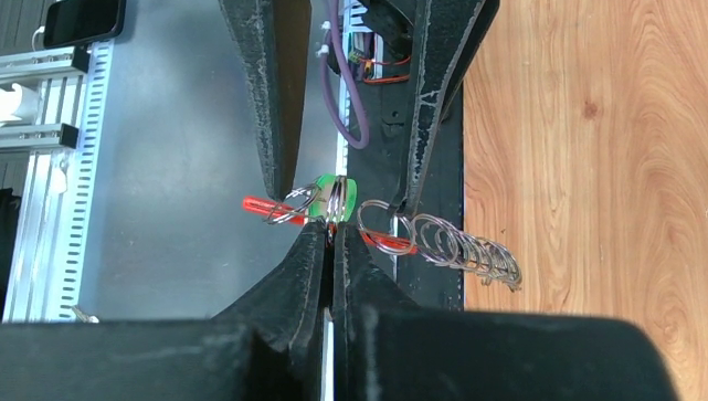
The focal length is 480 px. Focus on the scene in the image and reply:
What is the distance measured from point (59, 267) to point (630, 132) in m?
0.671

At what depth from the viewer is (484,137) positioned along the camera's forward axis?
1.550ft

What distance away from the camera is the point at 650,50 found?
0.441m

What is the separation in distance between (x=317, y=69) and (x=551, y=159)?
26.5cm

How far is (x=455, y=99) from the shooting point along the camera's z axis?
485 mm

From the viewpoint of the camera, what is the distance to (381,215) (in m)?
0.483

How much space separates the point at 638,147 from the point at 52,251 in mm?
686

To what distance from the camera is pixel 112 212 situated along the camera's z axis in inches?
23.20

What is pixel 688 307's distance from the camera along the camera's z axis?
40.6 cm

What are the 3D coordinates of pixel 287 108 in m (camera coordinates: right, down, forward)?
(-0.018, -0.025, 0.126)

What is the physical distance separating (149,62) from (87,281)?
0.294 metres

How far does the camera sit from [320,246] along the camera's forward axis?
0.119 metres

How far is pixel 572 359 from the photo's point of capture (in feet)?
0.109

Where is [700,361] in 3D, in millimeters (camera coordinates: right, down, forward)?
(278, 129, 399)

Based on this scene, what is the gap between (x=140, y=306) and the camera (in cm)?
55.6

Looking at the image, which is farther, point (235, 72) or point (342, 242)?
point (235, 72)

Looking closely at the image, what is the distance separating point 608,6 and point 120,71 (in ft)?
1.918

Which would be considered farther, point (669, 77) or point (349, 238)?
point (669, 77)

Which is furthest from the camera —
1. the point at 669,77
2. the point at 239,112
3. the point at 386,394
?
the point at 239,112

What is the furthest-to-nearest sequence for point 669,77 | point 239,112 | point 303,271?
point 239,112, point 669,77, point 303,271

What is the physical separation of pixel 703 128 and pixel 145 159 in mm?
590

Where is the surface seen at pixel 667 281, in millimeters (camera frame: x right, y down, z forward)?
(263, 67, 413)

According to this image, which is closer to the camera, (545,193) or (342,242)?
(342,242)
